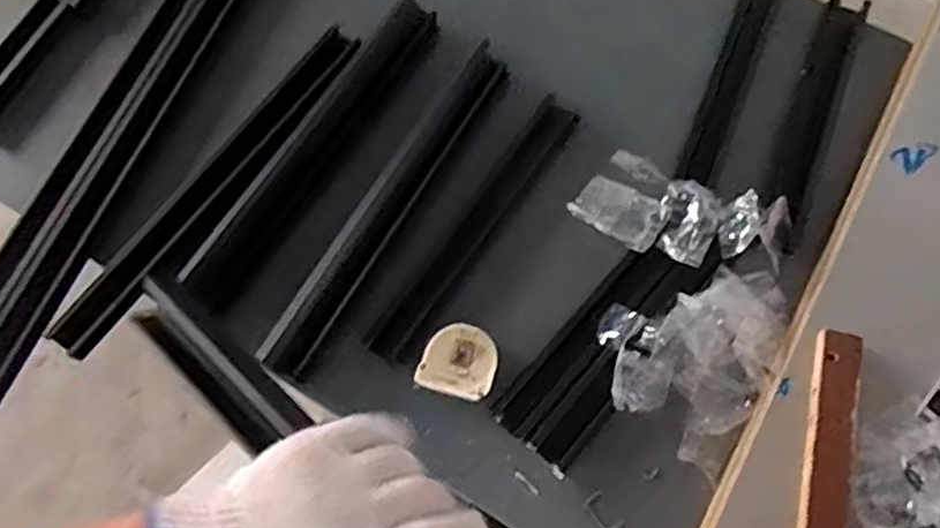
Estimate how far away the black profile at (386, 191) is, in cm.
68.3
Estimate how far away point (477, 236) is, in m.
0.682
